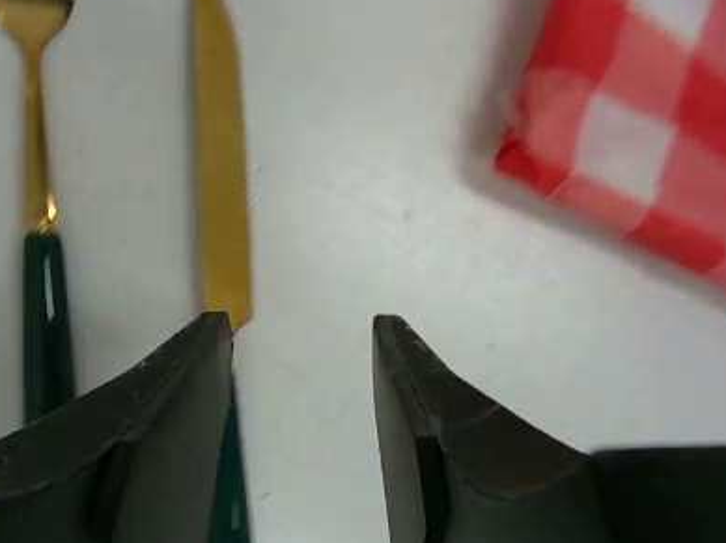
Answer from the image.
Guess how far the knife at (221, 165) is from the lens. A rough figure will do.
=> Approx. 0.21m.
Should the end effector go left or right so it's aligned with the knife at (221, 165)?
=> Left.
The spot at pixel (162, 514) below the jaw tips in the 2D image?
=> Yes.
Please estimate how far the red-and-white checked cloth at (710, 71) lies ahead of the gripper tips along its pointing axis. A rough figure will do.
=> Approx. 0.11m.
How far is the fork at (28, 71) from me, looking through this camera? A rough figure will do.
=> Approx. 0.20m.
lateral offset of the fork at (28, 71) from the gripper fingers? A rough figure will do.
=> Left 0.08m.
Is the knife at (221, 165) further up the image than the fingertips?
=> Yes.
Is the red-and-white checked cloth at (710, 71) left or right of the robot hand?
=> Right.
